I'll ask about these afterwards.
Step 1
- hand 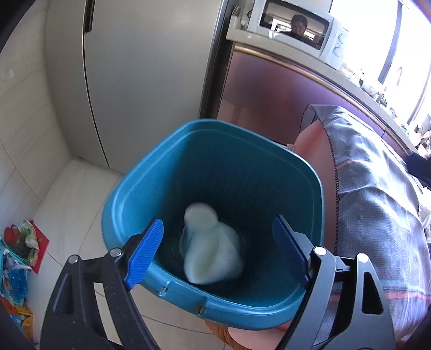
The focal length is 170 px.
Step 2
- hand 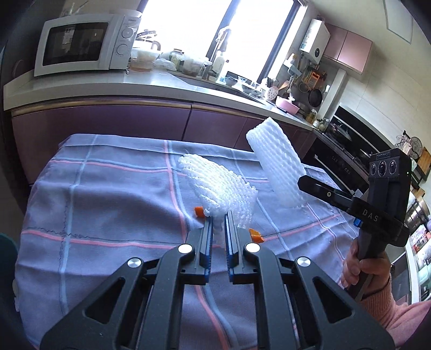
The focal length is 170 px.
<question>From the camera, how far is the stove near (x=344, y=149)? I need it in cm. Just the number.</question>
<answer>127.2</answer>
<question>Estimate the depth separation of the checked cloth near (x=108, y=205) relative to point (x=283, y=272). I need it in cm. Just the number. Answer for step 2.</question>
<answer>11.9</answer>
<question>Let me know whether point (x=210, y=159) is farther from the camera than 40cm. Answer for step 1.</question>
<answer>No</answer>
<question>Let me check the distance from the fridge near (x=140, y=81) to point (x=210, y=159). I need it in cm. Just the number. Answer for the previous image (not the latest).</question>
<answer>39.9</answer>
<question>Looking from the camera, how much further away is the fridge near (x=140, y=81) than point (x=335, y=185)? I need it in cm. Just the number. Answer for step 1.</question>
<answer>25.1</answer>
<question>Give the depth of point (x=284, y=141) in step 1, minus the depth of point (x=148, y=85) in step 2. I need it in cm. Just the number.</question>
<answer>12.9</answer>
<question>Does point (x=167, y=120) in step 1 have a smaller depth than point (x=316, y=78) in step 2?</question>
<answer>Yes</answer>
